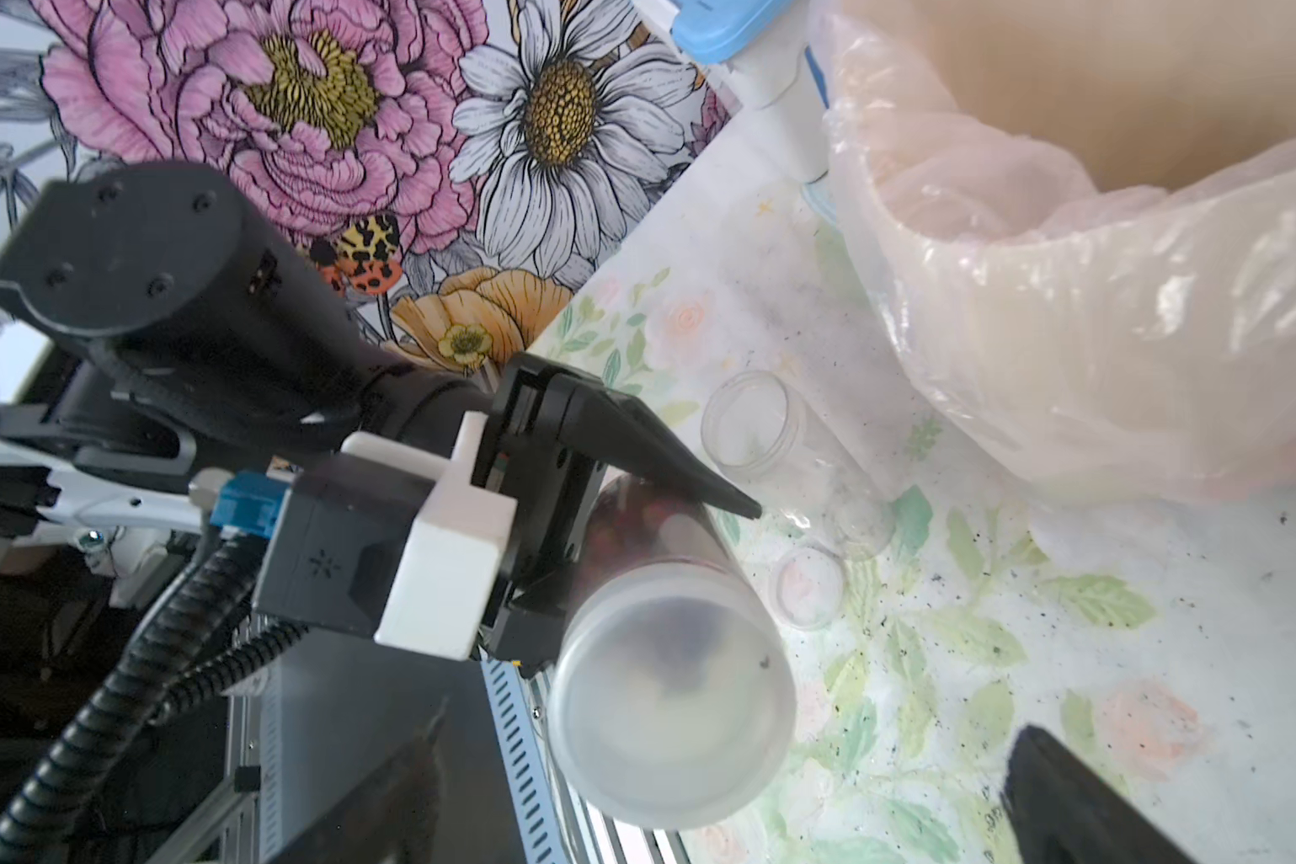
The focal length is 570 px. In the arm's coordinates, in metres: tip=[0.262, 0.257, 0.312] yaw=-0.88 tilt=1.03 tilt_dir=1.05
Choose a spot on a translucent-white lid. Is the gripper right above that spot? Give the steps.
Translucent-white lid: pixel (671, 694)
Where the gripper would land: (989, 748)
Gap right in the image ~ -0.022 m
Gap up in the image ~ 0.011 m
Image right, in the arm's axes = (cos(yaw), sin(yaw)) = (cos(-0.88), sin(-0.88)) = (0.637, -0.771)
Image up, in the arm's axes = (-sin(yaw), cos(yaw)) = (0.771, 0.637)
Move = gap right * image right + gap up * image up = -0.022 * (0.637, -0.771) + 0.011 * (0.771, 0.637) = (-0.006, 0.024) m
Goal = tip + move = (0.262, 0.257) + (-0.006, 0.024) = (0.256, 0.281) m
Distance to move = sqrt((-0.006)**2 + 0.024**2) = 0.025 m
Lined up (within 0.02 m)? 0.025 >= 0.02, so no
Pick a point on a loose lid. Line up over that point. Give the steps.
Loose lid: pixel (806, 585)
Where the gripper would land: (989, 748)
Gap right in the image ~ -0.107 m
Gap up in the image ~ 0.099 m
Image right, in the arm's axes = (cos(yaw), sin(yaw)) = (cos(-0.88), sin(-0.88)) = (0.637, -0.771)
Image up, in the arm's axes = (-sin(yaw), cos(yaw)) = (0.771, 0.637)
Move = gap right * image right + gap up * image up = -0.107 * (0.637, -0.771) + 0.099 * (0.771, 0.637) = (0.008, 0.146) m
Goal = tip + move = (0.262, 0.257) + (0.008, 0.146) = (0.270, 0.403) m
Distance to move = sqrt(0.008**2 + 0.146**2) = 0.146 m
Lined up before the move (within 0.02 m)? 0.146 >= 0.02, so no
